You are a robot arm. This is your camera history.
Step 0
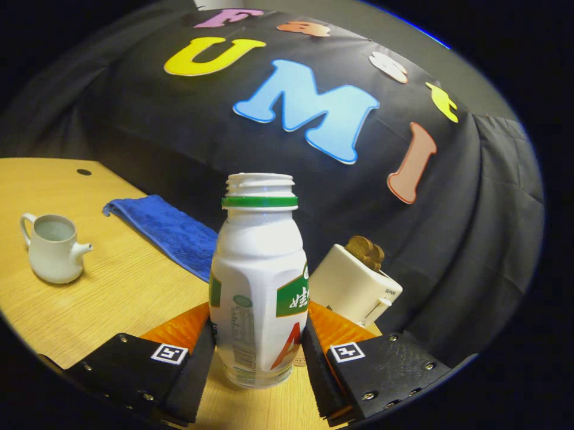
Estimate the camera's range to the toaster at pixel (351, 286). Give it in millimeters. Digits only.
312

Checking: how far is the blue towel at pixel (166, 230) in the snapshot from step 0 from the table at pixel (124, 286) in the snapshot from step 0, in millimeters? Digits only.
179

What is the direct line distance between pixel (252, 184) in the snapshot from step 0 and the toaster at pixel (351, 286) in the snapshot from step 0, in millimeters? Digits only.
314

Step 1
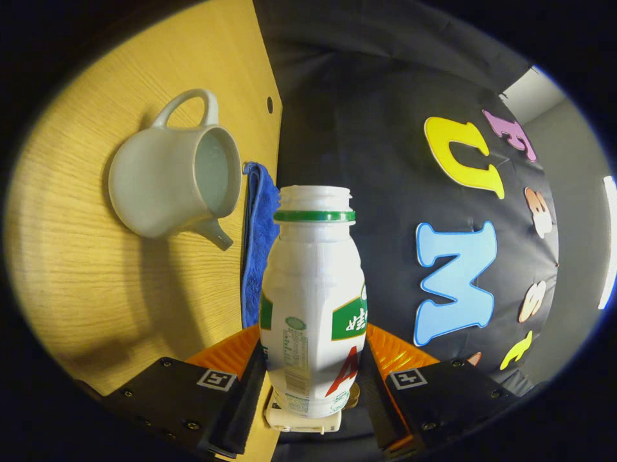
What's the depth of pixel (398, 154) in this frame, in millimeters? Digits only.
455

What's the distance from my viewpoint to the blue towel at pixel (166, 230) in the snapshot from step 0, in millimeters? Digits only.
324

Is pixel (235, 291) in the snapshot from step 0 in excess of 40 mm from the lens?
yes

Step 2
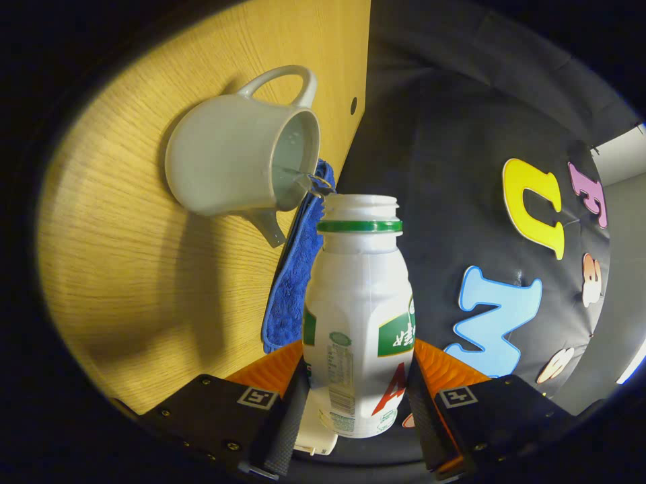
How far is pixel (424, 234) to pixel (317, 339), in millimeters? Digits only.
402

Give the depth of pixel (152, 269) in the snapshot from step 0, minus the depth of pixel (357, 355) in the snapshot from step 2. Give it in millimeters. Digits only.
160

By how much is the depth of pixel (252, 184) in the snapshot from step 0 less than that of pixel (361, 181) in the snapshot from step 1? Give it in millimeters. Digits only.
378

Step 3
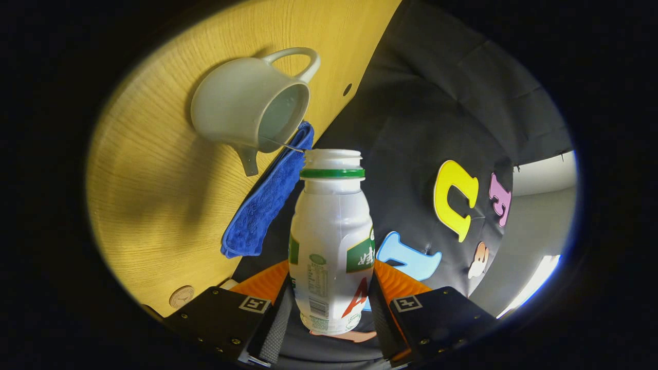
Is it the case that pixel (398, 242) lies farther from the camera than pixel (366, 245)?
yes

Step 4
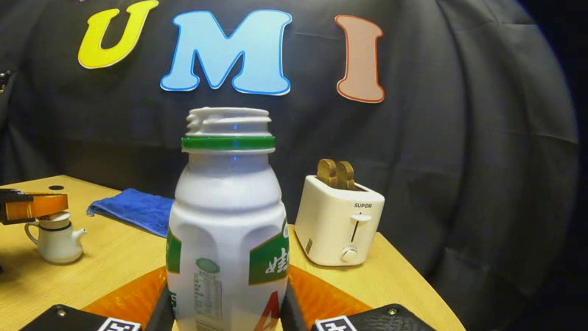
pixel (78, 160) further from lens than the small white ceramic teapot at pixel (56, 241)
yes

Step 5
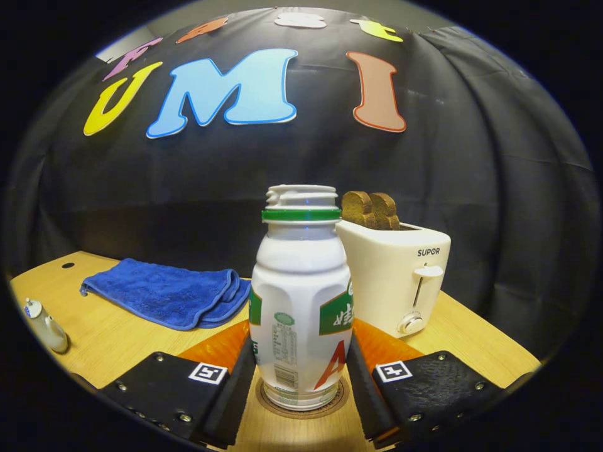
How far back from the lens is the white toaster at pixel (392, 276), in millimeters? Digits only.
183

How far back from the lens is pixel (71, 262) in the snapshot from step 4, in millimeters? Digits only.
207

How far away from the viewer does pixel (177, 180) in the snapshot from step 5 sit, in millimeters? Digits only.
348

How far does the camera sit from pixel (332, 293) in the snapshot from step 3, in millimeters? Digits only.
80

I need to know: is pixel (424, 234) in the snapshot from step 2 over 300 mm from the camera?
yes

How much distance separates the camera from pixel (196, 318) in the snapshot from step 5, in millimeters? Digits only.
227

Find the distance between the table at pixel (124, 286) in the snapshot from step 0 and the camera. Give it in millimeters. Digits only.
164

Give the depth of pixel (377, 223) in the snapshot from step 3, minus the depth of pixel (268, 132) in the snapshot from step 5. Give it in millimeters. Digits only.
91

